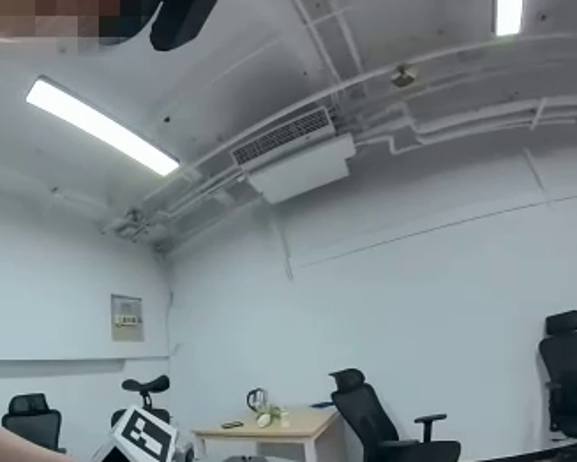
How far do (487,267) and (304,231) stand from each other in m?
1.789

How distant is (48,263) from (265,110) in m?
2.639

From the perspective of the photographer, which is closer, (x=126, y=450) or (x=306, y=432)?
(x=126, y=450)

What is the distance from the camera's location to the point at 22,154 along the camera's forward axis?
191.8cm

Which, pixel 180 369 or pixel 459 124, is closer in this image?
pixel 459 124

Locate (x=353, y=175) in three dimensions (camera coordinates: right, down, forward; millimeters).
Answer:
(694, -607, 3010)

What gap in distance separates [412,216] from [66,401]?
12.572 ft

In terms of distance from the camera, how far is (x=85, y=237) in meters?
2.652

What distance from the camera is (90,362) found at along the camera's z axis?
2.098 m

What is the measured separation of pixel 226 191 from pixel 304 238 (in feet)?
3.604

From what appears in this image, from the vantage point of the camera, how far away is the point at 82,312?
2235 millimetres

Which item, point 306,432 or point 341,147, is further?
point 341,147

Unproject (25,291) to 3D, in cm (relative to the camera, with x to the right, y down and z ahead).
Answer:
(-244.0, 36.2, 178.7)

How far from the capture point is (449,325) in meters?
2.085

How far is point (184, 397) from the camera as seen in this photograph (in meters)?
2.731

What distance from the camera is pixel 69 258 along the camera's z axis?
2.366 m

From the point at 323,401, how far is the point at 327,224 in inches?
70.32

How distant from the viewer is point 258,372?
251.6 cm

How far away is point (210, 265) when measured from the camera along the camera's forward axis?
331.2cm

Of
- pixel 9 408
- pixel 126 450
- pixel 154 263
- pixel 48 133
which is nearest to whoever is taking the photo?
pixel 126 450

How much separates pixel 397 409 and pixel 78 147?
382.7 cm

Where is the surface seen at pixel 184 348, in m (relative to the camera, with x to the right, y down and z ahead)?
(-1.333, 1.448, 3.008)

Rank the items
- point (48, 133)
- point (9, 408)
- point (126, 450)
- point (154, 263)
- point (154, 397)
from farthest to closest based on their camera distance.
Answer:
point (154, 263) > point (154, 397) > point (48, 133) > point (9, 408) > point (126, 450)
